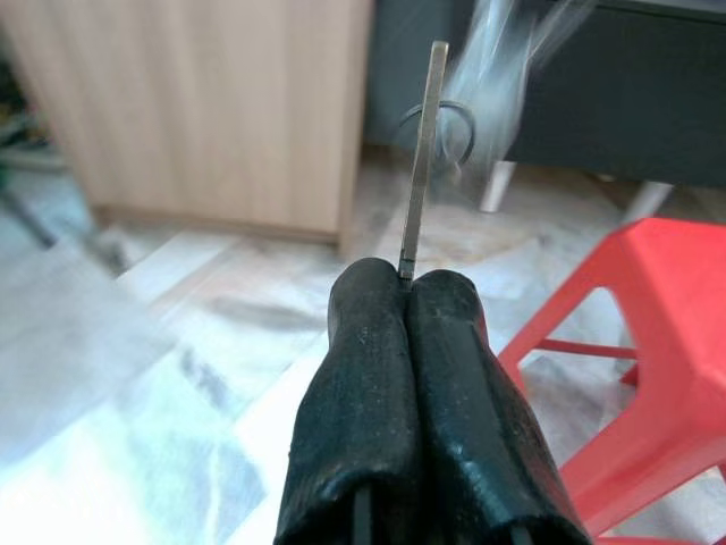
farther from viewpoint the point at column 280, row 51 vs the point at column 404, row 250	point at column 280, row 51
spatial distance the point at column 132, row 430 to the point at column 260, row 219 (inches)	17.9
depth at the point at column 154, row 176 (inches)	35.4
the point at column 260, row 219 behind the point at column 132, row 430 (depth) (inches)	8.7
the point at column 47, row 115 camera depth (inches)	32.6
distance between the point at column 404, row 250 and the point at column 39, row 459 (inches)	32.7
